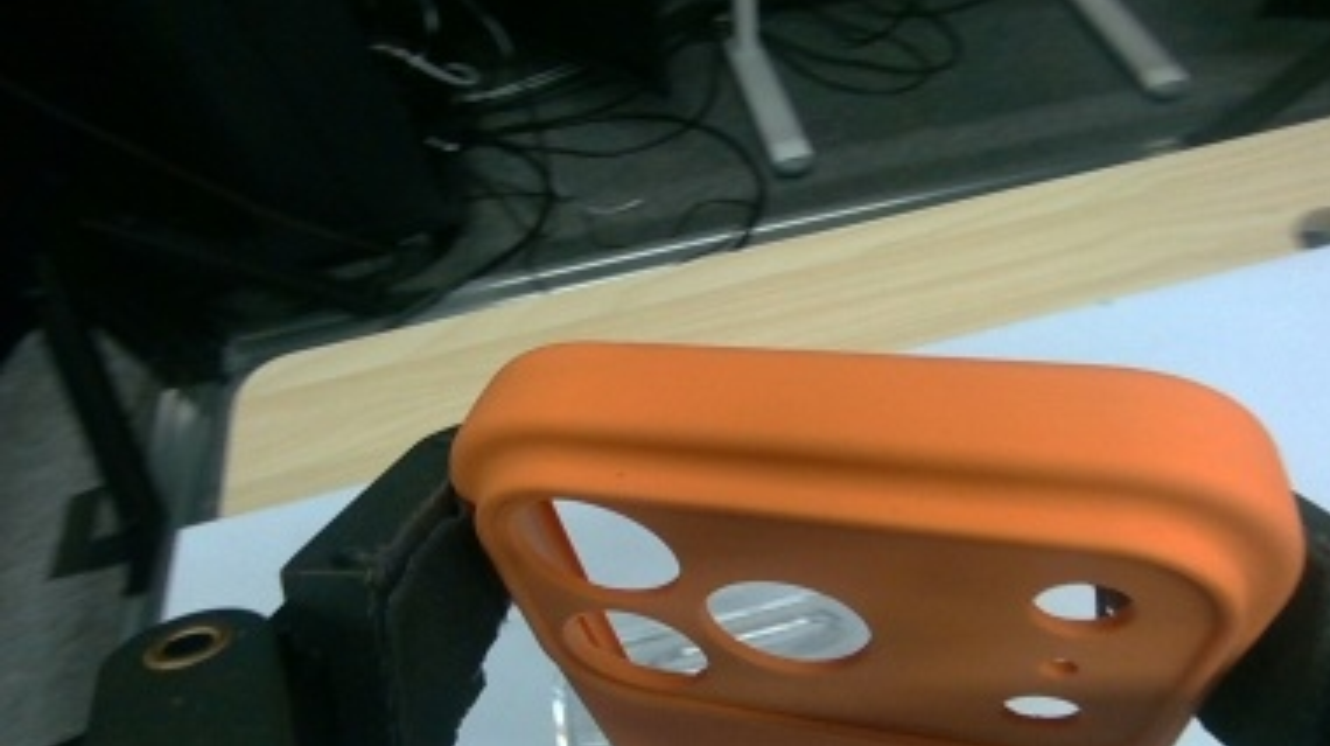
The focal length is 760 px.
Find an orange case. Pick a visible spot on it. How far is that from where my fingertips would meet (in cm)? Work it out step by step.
Where the fingertips would meet: at (811, 456), depth ≈ 11.2 cm
Orange case: at (929, 488), depth ≈ 5.9 cm
Ahead = object depth - fingertip depth = 5.9 - 11.2 = -5.3 cm
Right of the fingertips ≈ 0.4 cm
Down from the fingertips ≈ -0.1 cm
Distance = √(ahead² + right² + down²) = √((-5.3)² + 0.4² + (-0.1)²) = 5.3 cm
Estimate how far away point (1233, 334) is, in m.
0.326
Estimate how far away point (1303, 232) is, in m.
0.384
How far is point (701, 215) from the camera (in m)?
1.353
